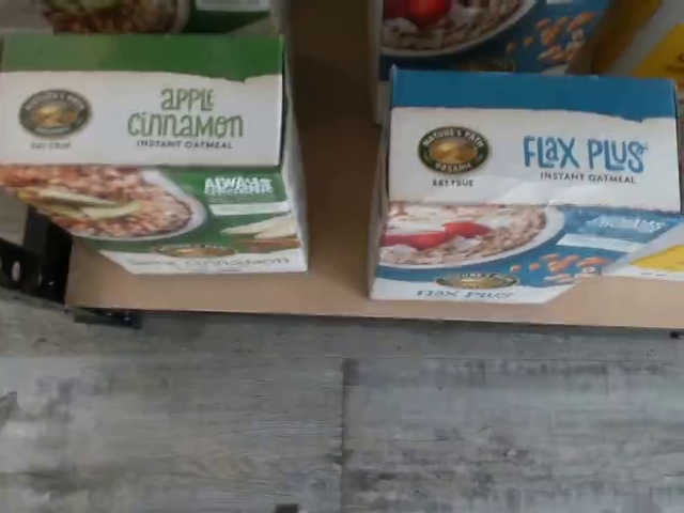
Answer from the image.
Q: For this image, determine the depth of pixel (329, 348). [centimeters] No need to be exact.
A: 54 centimeters
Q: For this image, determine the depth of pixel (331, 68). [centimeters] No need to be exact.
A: 49 centimeters
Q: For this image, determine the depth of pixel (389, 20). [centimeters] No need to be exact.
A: 35 centimeters
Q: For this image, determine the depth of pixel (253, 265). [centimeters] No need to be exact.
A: 43 centimeters
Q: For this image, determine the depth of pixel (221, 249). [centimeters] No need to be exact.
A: 38 centimeters
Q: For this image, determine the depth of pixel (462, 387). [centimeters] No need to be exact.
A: 53 centimeters
